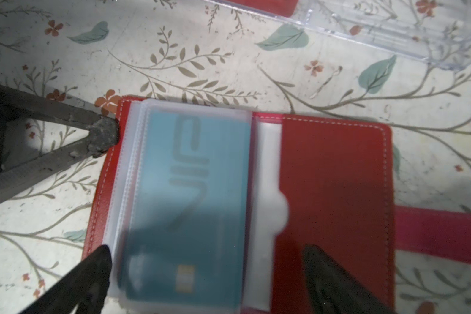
[INFO] jaw tips to the pink-red strap @ x=443, y=234 forward along the gripper's axis (cm): 1.1
[INFO] gripper line to the teal credit card @ x=191, y=200, vertical (wrist cam) (cm): 1.8 up
[INFO] hand-cam up/down offset from the tool axis to the card holder @ x=336, y=185 (cm): 2.1 up
[INFO] the card holder @ x=336, y=185 left or right of hand: right
[INFO] lateral move to align with the pink-red strap @ x=443, y=234 (cm): 12.6 to the right
